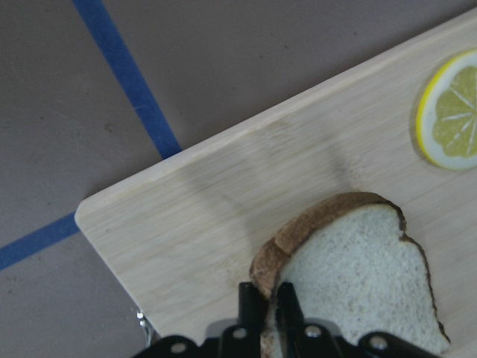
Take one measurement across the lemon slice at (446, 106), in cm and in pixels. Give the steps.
True span ≈ 5.0 cm
Opposite edges: (446, 63), (446, 167)
Apparent span = 167 − 63 = 104 px
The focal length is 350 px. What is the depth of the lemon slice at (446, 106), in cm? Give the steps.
Distance = focal length × true span ÷ apparent span = 350 × 5.0 ÷ 104 = 16.8 cm
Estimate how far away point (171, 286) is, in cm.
16.5
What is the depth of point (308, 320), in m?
0.15
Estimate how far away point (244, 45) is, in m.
0.15
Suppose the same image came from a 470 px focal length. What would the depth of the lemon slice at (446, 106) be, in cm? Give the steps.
Distance = focal length × true span ÷ apparent span = 470 × 5.0 ÷ 104 = 22.6 cm
